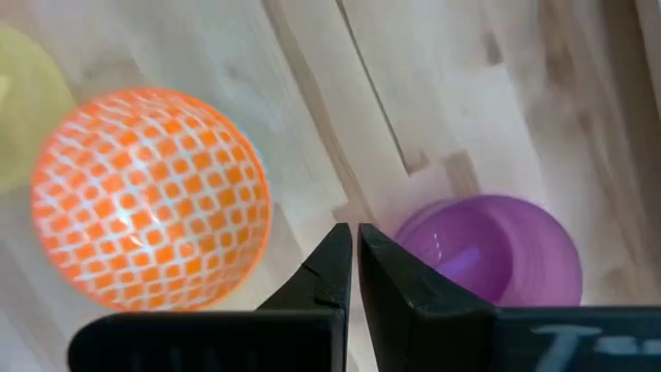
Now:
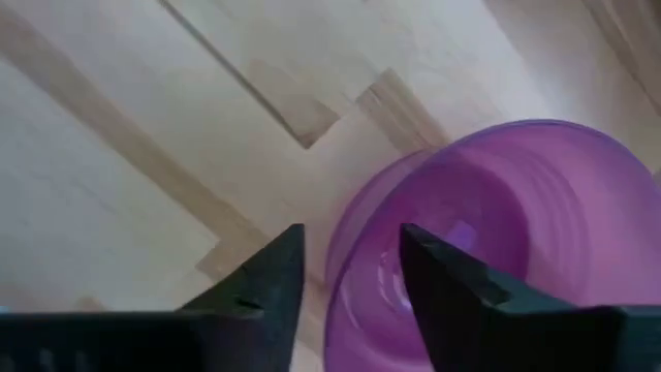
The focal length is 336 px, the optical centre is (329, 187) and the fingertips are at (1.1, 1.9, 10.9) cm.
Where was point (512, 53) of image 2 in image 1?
[534, 158]
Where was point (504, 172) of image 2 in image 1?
[505, 225]
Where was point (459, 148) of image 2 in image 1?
[482, 201]
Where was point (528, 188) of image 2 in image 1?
[517, 240]
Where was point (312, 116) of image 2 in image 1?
[417, 157]
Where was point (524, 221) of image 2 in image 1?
[510, 259]
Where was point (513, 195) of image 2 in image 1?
[508, 241]
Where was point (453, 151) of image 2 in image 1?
[479, 201]
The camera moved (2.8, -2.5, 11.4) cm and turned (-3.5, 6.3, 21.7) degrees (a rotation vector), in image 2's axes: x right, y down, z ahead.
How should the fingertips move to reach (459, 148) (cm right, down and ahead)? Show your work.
Same point in image 1: (482, 201)
Lens distortion: small, but the shift is too small to rely on once the turn is undone
Depth ≈ 13.2 cm
Right of the camera = (x − centre x) × depth / focal length = (459 − 329) × 13.2 / 336 = 5.1 cm
Down from the camera = (y − centre y) × depth / focal length = (148 − 187) × 13.2 / 336 = -1.5 cm
From the fingertips = (right, down, depth) − fingertips = (5.1, -1.5, 13.2) − (1.1, 1.9, 10.9) = (4.0, -3.4, 2.3) cm
Between the fingers? no
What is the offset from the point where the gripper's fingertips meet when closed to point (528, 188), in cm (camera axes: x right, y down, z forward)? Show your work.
Same point in image 1: (517, 240)
Lens distortion: small
With the camera's turn undone = (517, 240) rotated by (3.5, -6.3, -21.7) degrees = (474, 155)
Disparity in x = 474 − 528 = -54 px
Pixels from centre = 474 − 329 = 145 px
Depth = (focal length × move right − pixels from centre × move ahead) / disparity = (336 × 2.8 − 145 × 11.4) / (-54) = (940.8 − 1653) / (-54) = -712.2 / (-54) = 13.2 cm
Right of the camera = (x − centre x) × depth / focal length = (528 − 329) × 13.2 / 336 = 7.8 cm
Down from the camera = (y − centre y) × depth / focal length = (188 − 187) × 13.2 / 336 = 0.0 cm
From the fingertips = (right, down, depth) − fingertips = (7.8, 0.0, 13.2) − (1.1, 1.9, 10.9) = (6.7, -1.9, 2.3) cm
Between the fingers? no
